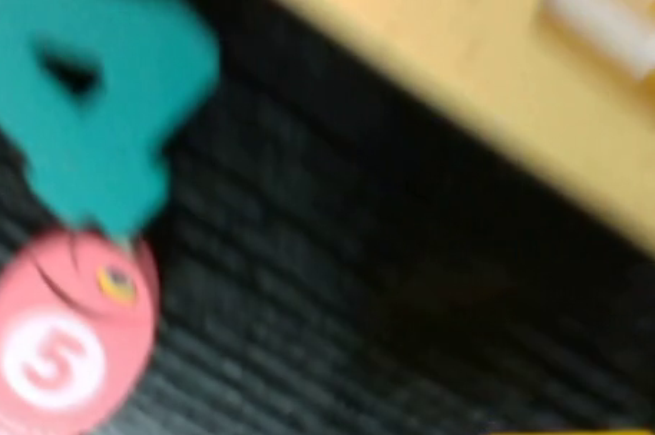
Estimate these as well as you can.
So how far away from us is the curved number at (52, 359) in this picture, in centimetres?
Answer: 12.2 cm
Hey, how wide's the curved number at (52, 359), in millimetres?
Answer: 15 mm
